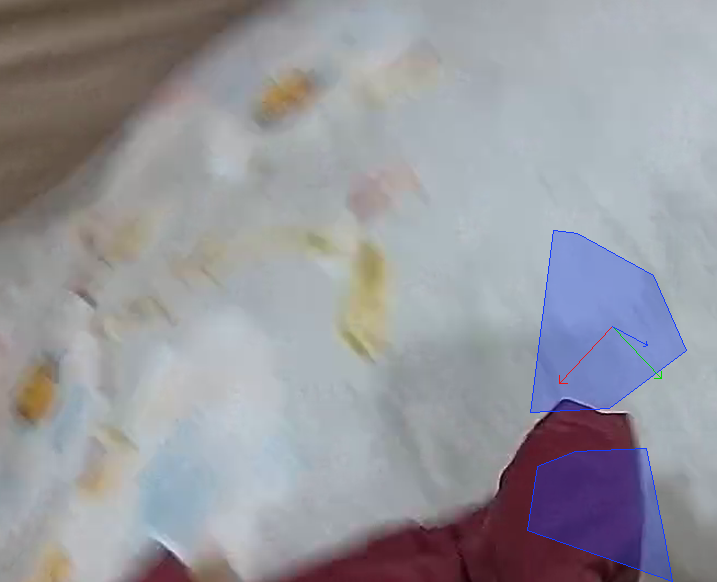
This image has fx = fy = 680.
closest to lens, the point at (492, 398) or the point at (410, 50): the point at (492, 398)
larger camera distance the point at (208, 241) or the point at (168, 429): the point at (208, 241)
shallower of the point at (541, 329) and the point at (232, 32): the point at (541, 329)
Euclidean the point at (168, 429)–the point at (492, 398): 22.1 centimeters
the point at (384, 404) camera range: 29.5 centimeters
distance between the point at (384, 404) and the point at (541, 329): 7.7 centimeters
